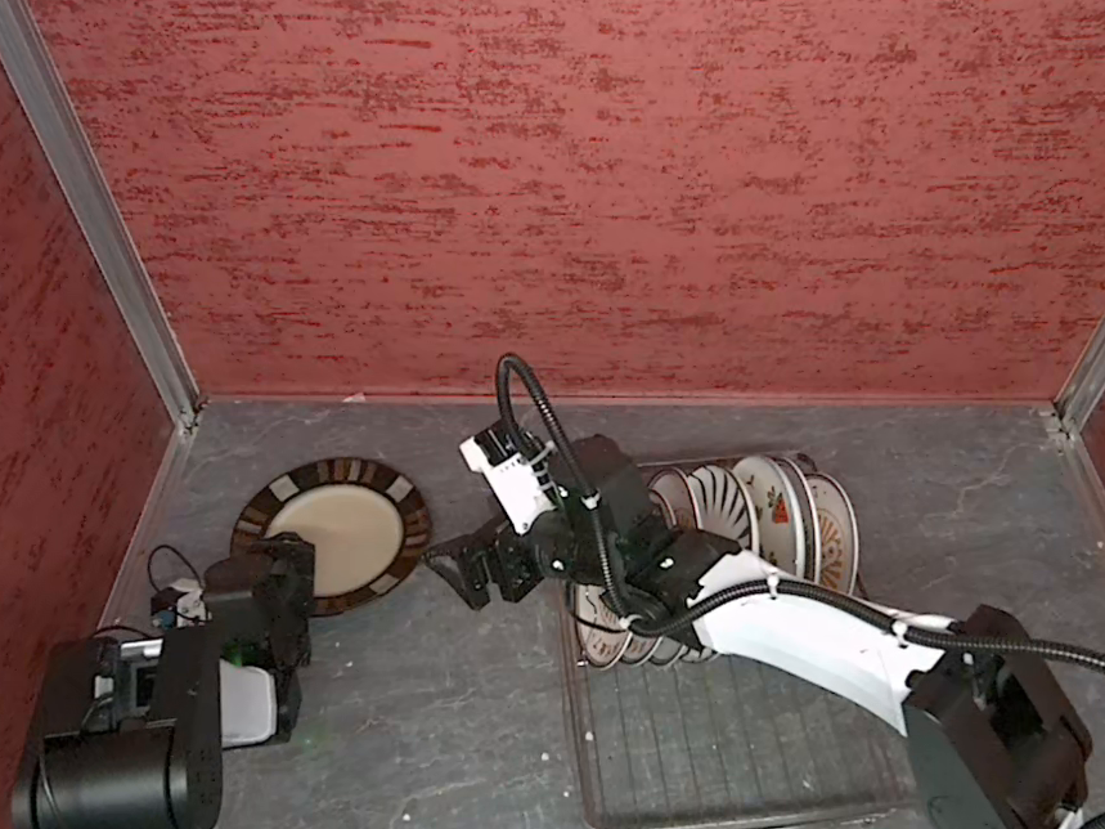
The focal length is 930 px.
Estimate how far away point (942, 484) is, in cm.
117.0
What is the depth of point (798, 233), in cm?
107.9
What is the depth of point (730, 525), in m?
0.919
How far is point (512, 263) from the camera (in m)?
1.108
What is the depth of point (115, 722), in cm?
56.5
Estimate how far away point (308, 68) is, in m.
0.930
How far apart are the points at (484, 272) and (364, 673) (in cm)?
48.8
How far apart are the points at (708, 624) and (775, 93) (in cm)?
58.7
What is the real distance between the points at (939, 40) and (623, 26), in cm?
31.0
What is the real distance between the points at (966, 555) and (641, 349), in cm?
47.3
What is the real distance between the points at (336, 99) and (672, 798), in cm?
77.6
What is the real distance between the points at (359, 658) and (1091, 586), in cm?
83.3
